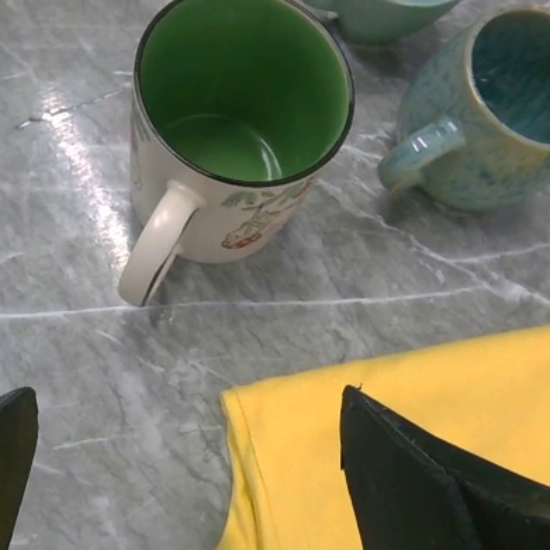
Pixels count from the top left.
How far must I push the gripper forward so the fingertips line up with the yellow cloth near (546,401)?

About 0.096 m.

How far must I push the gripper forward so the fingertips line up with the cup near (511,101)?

About 0.275 m.

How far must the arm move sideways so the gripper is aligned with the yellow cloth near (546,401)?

0.205 m right.

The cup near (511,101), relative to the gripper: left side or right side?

Right.

